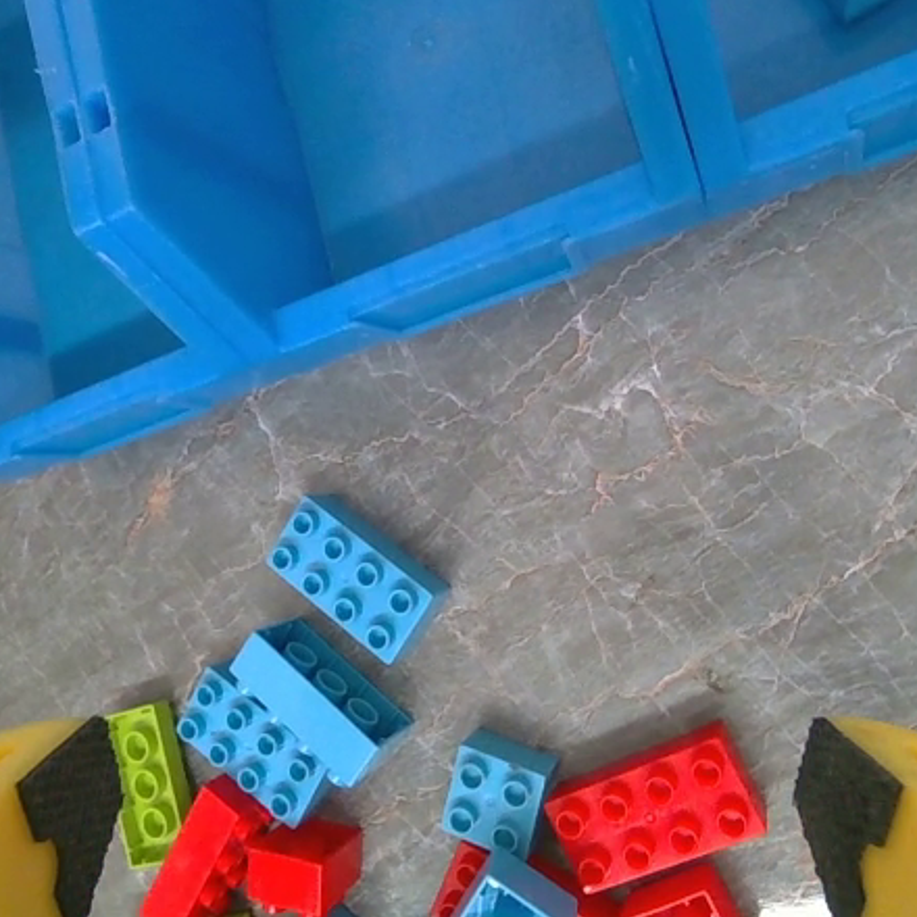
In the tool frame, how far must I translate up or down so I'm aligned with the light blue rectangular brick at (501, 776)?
down 15.0 centimetres
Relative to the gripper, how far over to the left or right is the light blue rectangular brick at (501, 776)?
right 1.6 centimetres
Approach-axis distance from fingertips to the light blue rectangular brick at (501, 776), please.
roughly 13.1 centimetres
